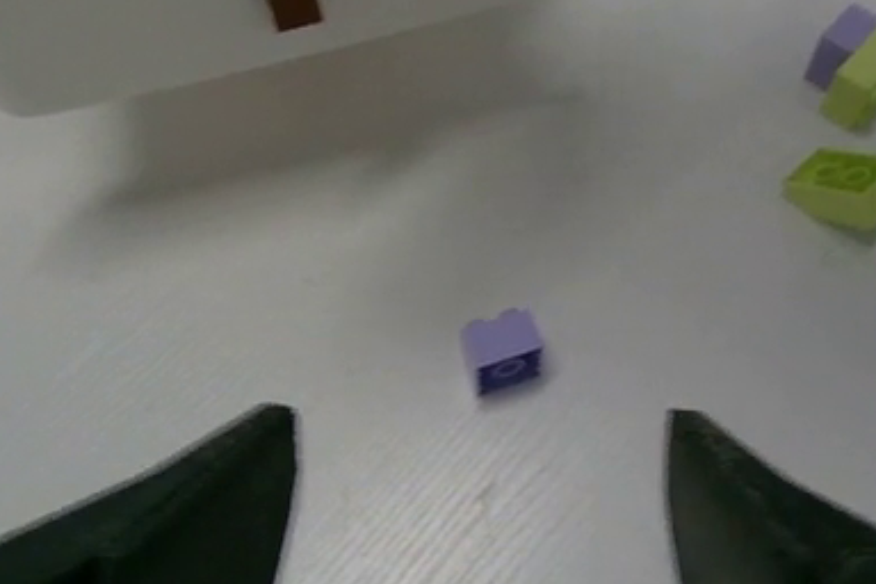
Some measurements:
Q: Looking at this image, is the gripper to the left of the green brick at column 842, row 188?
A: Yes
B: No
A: A
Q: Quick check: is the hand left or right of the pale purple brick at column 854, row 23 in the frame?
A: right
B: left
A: B
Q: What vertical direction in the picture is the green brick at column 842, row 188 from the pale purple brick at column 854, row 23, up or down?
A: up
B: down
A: B
